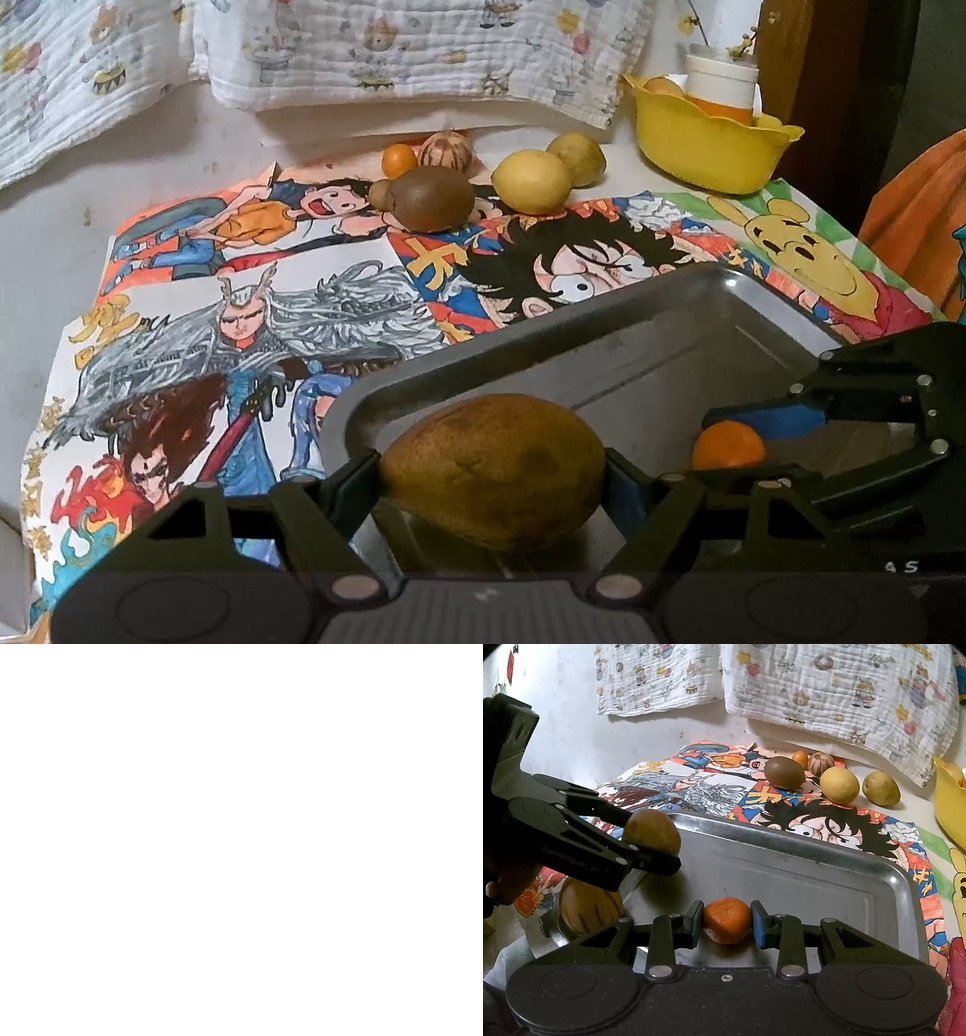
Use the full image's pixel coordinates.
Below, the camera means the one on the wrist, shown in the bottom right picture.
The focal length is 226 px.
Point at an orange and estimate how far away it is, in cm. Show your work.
Location: (727, 923)
Edge pixels: (727, 897), (727, 945)
Size in pixels = 945 - 897 = 48 px
Real size ~ 3.2 cm
Distance from the camera = focal length * real size / size in pixels = 226 * 3.2 / 48 = 15.1 cm
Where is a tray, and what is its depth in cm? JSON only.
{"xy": [800, 855], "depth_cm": 22.0}
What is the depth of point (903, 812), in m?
0.290
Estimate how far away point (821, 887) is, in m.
0.190
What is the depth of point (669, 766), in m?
0.404
